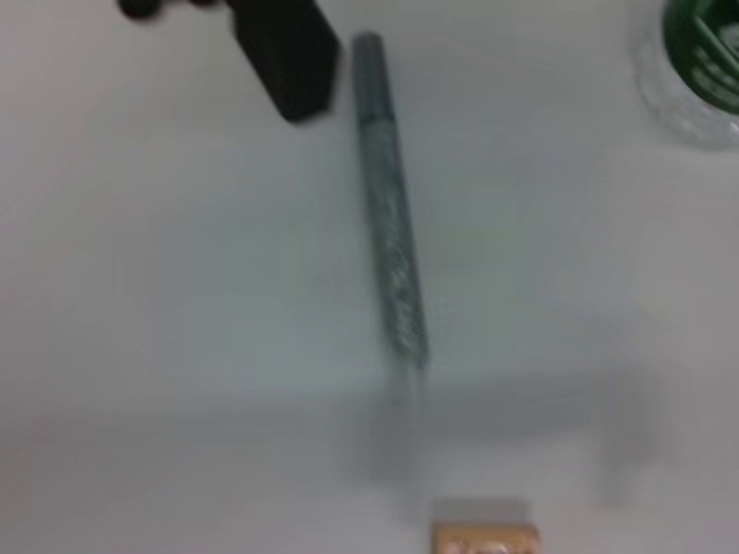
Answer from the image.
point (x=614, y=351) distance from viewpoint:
24 centimetres
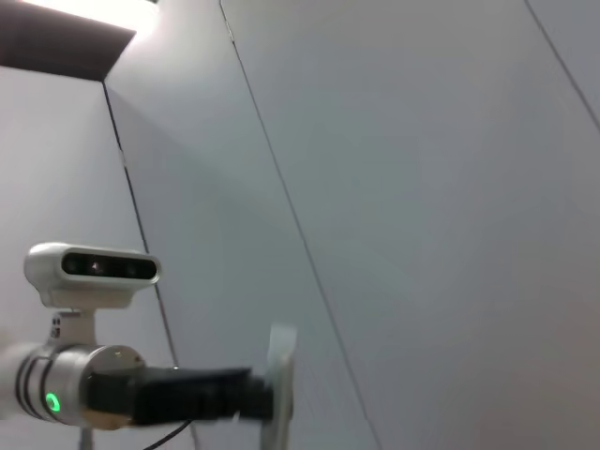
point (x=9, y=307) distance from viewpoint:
93 centimetres
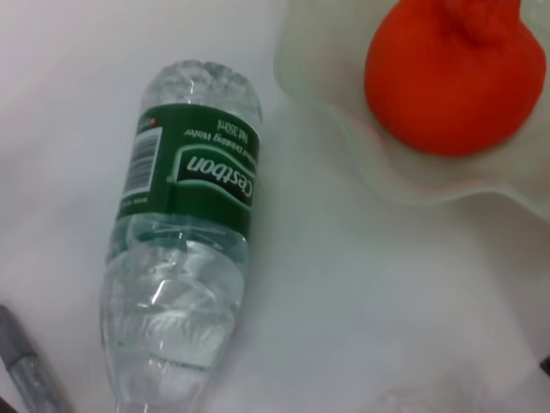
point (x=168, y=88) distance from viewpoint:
24 centimetres
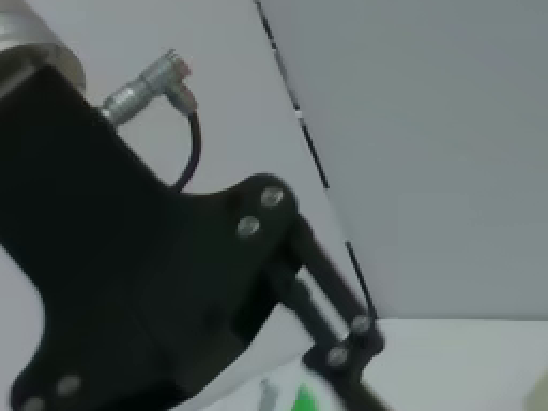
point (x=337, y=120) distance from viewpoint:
98 centimetres
